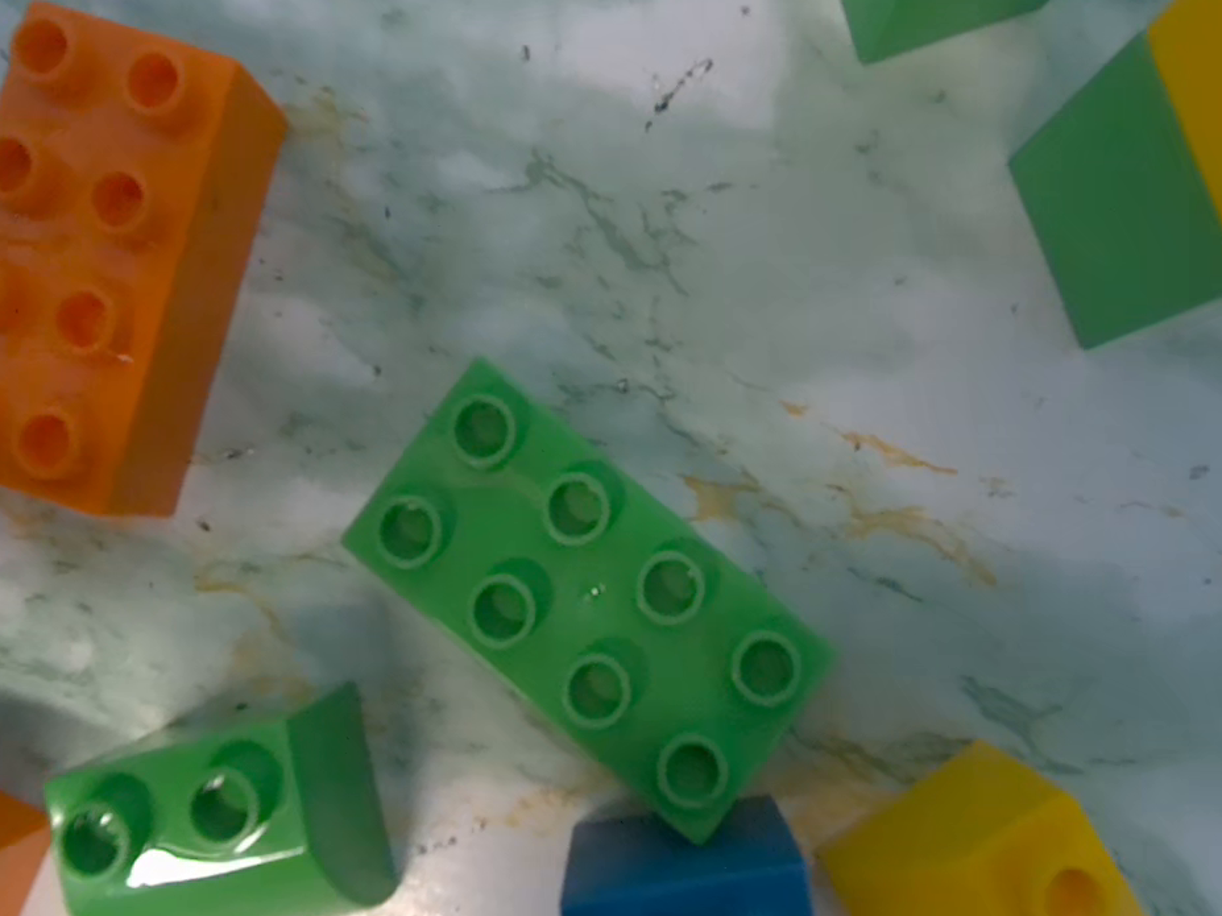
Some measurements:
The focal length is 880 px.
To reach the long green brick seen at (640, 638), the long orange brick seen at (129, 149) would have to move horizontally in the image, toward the right.
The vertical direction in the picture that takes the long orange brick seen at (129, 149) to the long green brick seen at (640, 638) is down.
